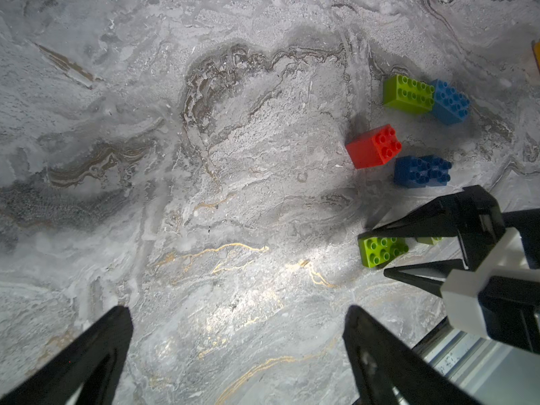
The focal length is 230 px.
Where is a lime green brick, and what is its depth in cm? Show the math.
Location: (408, 95)
Endpoints: (383, 87), (434, 102)
Span in the image = √((434 − 383)² + (102 − 87)²) = 53 px
True span ≈ 7.0 cm
Depth = focal length × true span ÷ span in the image = 230 × 7.0 ÷ 53 = 30.4 cm
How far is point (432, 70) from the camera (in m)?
0.335
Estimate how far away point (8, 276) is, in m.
0.174
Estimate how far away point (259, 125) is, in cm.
24.3
